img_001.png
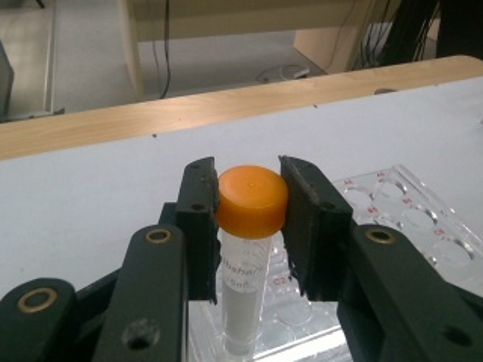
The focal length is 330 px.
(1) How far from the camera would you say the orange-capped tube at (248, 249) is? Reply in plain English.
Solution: Roughly 3.9 inches from the viewpoint.
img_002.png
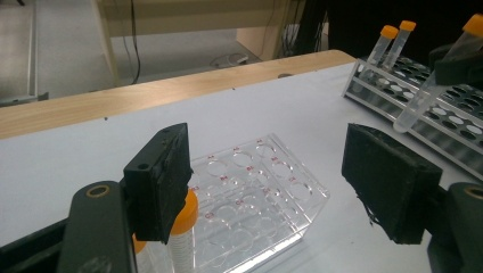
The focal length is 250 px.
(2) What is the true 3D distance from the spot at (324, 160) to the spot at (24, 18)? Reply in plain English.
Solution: Roughly 117.9 inches in a straight line.
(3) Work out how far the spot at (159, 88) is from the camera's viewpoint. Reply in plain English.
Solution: 17.1 inches or so.
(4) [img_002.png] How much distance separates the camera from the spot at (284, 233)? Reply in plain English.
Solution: Maybe 8.2 inches.
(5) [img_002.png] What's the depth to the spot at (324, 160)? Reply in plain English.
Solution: The spot at (324, 160) sits about 12.6 inches away.
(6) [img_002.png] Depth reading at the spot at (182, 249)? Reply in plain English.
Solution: It's about 5.1 inches away.
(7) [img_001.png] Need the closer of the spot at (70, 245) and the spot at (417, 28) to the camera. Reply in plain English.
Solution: The spot at (70, 245), it seems.
